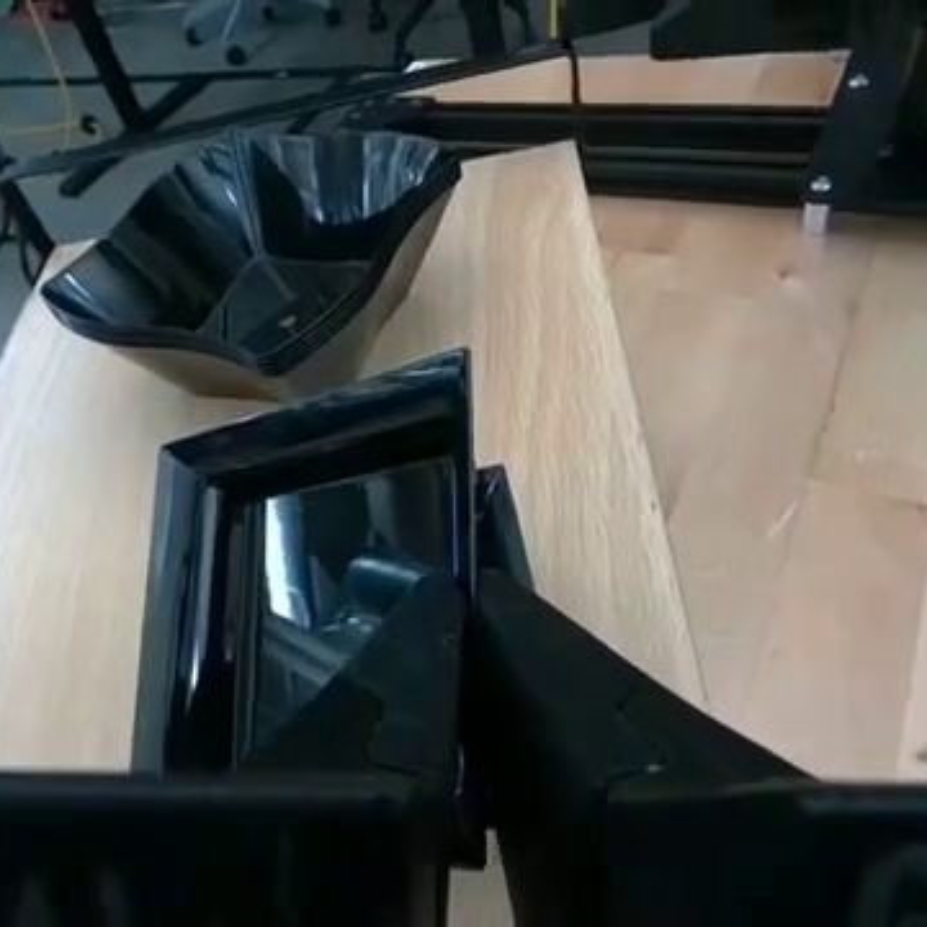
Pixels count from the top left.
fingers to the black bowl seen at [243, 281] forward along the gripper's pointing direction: 16.6cm
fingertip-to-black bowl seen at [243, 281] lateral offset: 4.9cm to the left
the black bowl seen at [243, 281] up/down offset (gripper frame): 2.3cm up
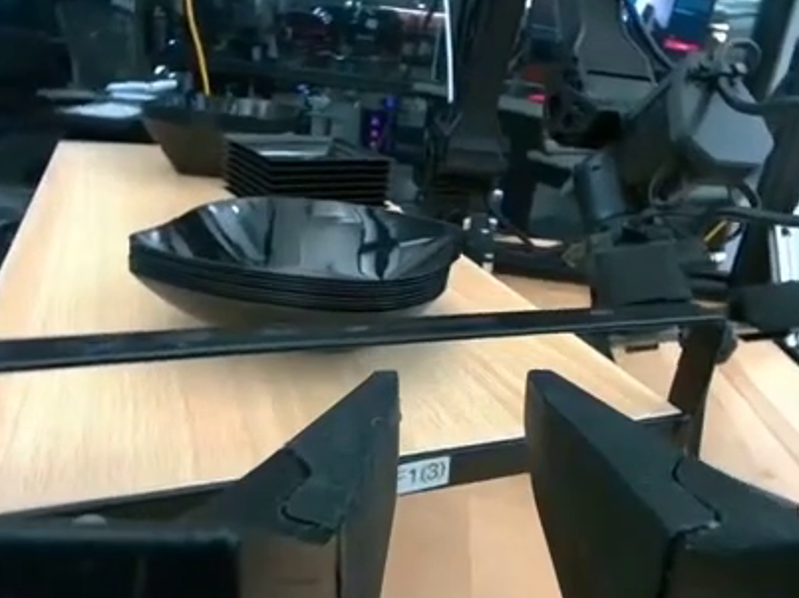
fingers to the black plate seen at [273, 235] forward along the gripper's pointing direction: 12.4cm
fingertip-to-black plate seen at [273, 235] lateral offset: 5.7cm to the left
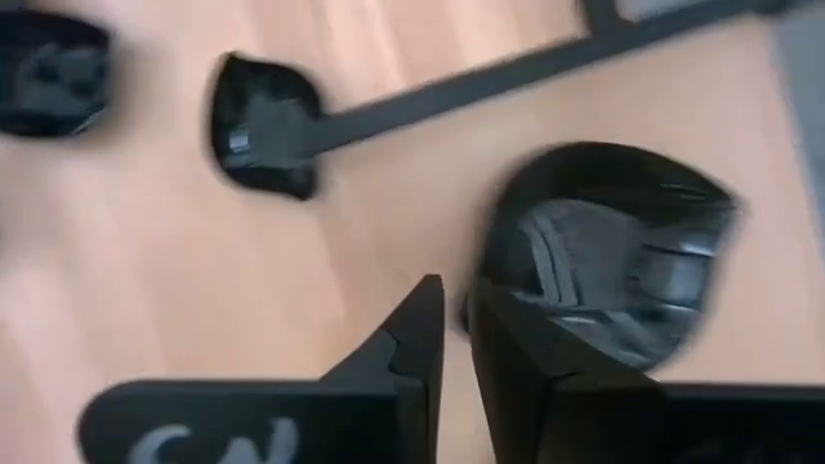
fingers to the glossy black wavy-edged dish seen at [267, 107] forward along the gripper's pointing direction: 20.0cm
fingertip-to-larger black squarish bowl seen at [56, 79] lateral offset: 24.7cm to the left
